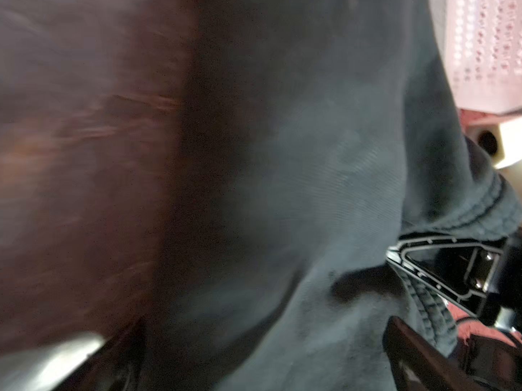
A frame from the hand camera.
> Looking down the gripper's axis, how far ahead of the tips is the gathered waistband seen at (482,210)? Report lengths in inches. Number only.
2.3
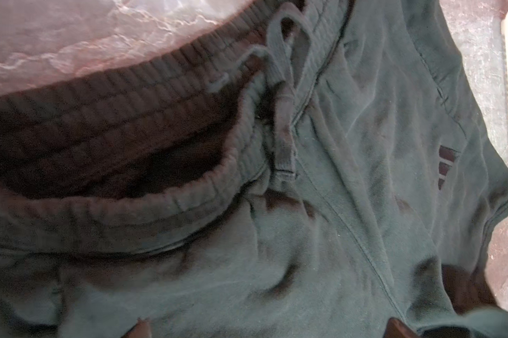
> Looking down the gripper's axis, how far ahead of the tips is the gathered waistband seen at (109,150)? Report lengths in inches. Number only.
2.7
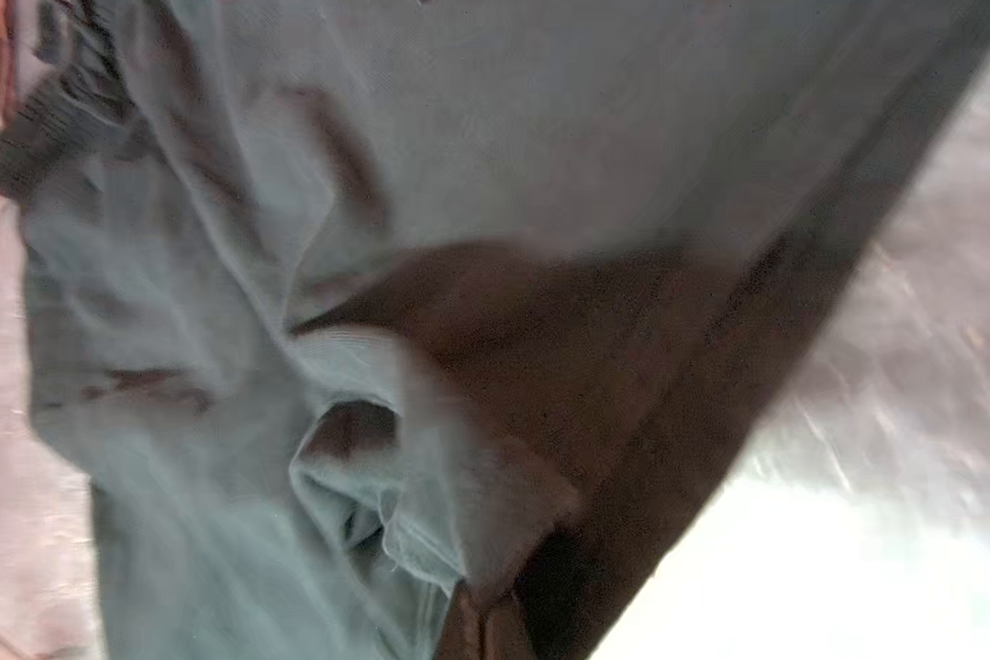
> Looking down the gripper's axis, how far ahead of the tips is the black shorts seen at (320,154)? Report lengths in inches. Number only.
5.3
